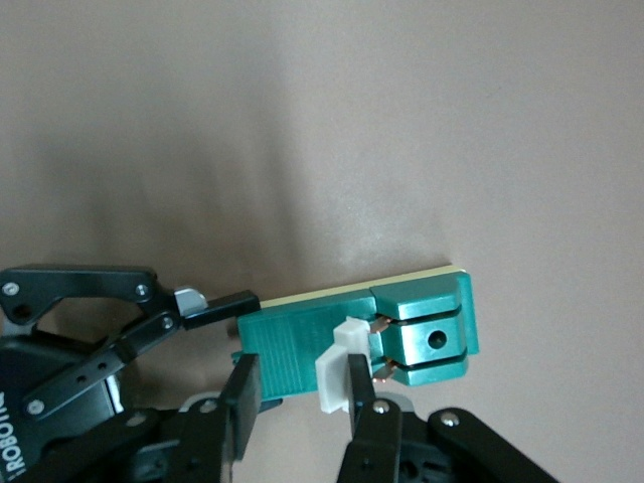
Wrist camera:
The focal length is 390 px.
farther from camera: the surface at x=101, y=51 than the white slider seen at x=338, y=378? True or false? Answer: true
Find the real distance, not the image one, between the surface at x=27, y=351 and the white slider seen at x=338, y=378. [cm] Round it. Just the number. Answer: 13
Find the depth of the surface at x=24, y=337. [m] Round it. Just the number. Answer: 0.16
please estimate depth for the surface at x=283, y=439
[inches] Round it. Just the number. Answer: 9
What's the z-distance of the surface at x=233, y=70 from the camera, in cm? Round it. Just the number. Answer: 20
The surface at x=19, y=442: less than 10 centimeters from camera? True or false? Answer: false
